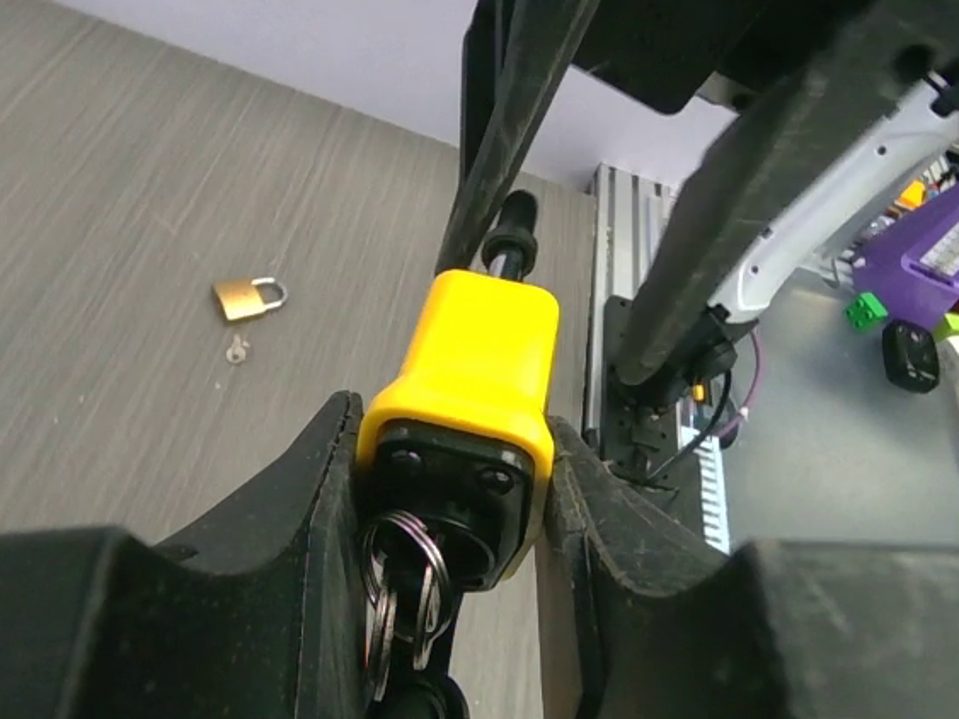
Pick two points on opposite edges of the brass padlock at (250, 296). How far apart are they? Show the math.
Actual size ~ 5.5 cm
Edges: (220, 303), (285, 290)
Apparent size = sqrt((285 - 220)**2 + (303 - 290)**2) = 66 px
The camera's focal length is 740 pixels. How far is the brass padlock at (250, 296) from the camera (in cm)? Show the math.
Distance from the camera = focal length * actual size / apparent size = 740 * 5.5 / 66 = 61.7 cm
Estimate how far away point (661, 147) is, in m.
0.85
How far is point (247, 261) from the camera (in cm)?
62.9
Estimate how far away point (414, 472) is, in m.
0.11
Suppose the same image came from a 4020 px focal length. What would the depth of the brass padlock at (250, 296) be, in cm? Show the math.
Distance from the camera = focal length * actual size / apparent size = 4020 * 5.5 / 66 = 335.0 cm
